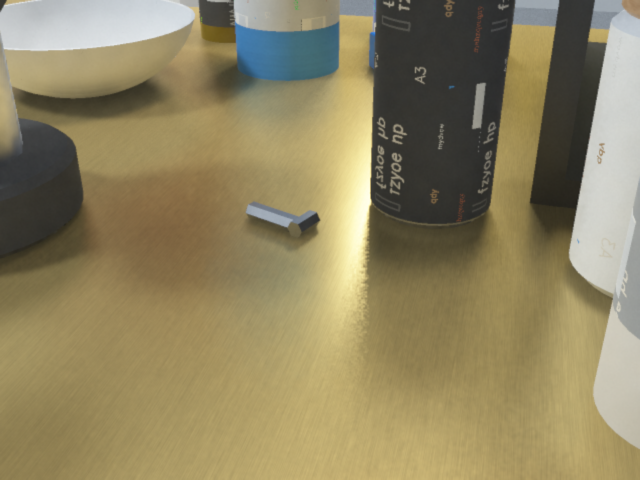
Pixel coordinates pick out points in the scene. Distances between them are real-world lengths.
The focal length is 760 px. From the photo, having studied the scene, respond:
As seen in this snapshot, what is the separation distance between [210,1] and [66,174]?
374 millimetres

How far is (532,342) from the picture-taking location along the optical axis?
31.0 cm

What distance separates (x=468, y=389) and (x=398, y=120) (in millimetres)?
145

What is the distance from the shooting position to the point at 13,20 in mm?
641

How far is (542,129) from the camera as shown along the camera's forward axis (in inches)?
15.80

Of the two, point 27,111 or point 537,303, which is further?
point 27,111

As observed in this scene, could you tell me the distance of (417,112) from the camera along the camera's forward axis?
1.195 ft

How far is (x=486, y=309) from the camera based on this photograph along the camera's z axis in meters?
0.331

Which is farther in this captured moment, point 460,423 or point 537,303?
point 537,303

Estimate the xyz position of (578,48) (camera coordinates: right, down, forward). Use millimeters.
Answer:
(128, -95, 377)

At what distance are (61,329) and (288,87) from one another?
33.8 centimetres

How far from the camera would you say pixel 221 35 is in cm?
72.3

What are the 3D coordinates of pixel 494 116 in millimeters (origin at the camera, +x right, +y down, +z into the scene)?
(86, -61, 375)

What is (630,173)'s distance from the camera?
306mm

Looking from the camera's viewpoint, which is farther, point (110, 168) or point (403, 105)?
point (110, 168)

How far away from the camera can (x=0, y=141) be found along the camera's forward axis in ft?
1.232

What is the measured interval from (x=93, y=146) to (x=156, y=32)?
7.80 inches
